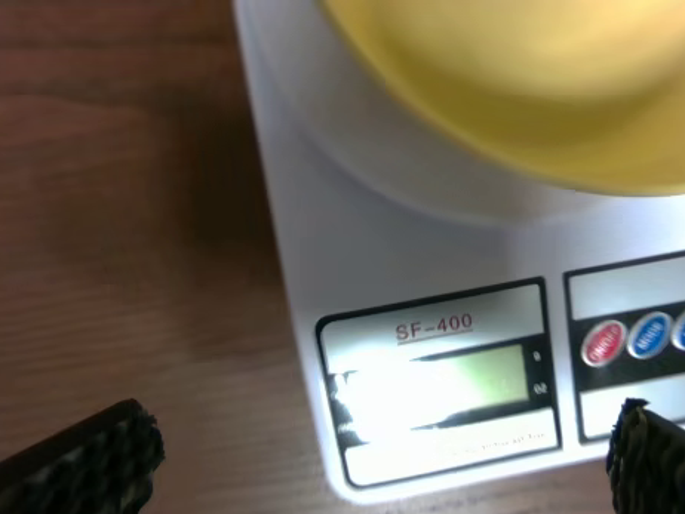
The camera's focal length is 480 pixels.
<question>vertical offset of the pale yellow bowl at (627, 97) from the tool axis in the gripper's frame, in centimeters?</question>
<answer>up: 6</answer>
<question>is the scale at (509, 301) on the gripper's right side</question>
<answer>yes</answer>
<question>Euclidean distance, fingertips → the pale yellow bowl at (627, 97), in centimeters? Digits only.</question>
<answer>10</answer>
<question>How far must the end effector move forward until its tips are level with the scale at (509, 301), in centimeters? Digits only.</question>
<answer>5</answer>
